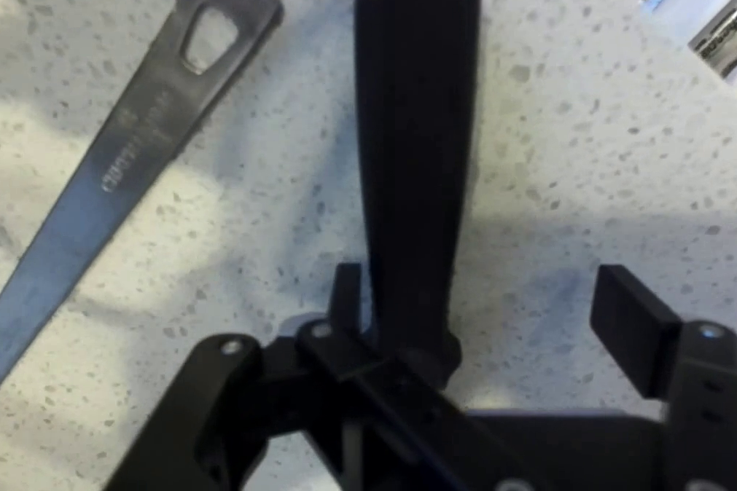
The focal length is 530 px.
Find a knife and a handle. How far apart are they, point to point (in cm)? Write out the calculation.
Knife: pixel (172, 92), depth ≈ 14.5 cm
Handle: pixel (415, 0), depth ≈ 11.8 cm
Gap across the image ≈ 6.5 cm
Depth gap = 14.5 - 11.8 = 2.7 cm
Distance = sqrt(gap across the image^2 + depth gap^2) = sqrt(6.5^2 + 2.7^2) = 7.0 cm
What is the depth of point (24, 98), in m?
0.148
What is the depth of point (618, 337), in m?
0.145
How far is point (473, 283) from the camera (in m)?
0.173
